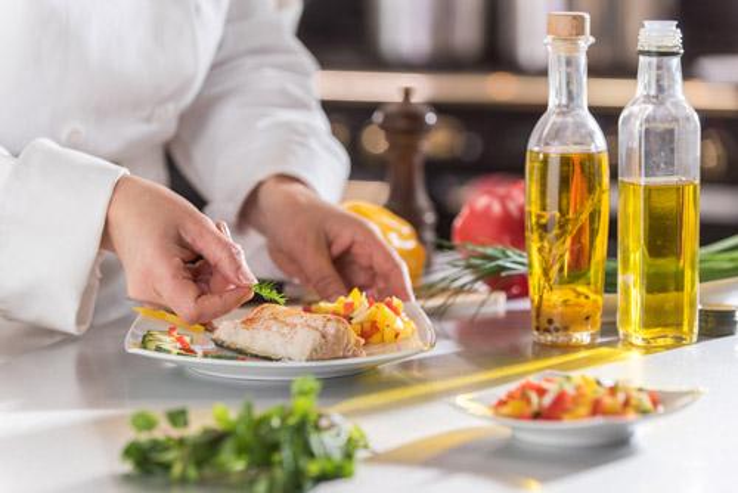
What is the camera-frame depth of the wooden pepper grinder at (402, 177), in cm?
208.8
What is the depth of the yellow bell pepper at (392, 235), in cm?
197.0
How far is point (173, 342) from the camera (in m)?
1.606
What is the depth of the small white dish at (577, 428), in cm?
139.3
